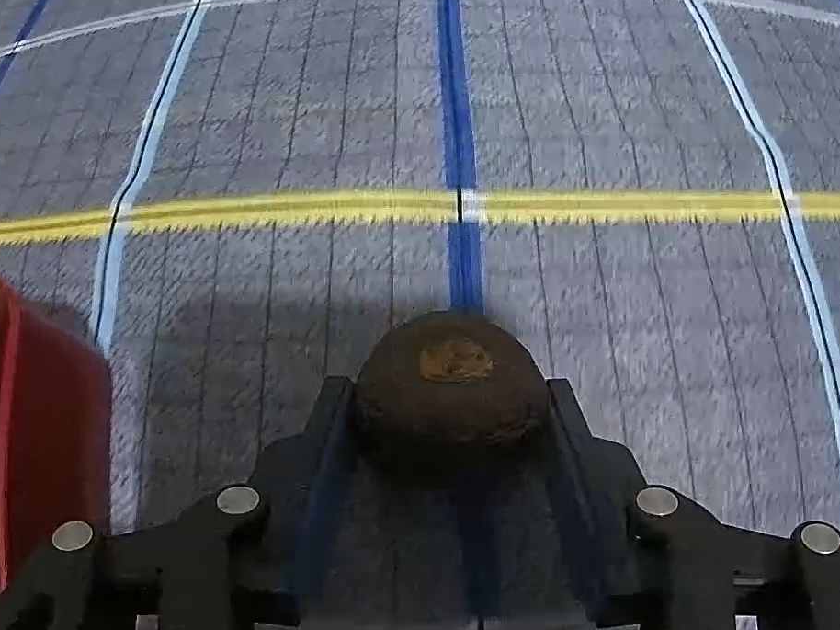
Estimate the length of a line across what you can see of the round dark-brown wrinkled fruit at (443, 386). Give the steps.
True span ≈ 3.2 cm
Opposite edges: (420, 317), (471, 470)
Span in the image = √((471 − 420)² + (470 − 317)²) = 161 px
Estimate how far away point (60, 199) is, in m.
0.158
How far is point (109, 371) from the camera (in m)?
0.131
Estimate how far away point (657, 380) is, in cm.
13.1
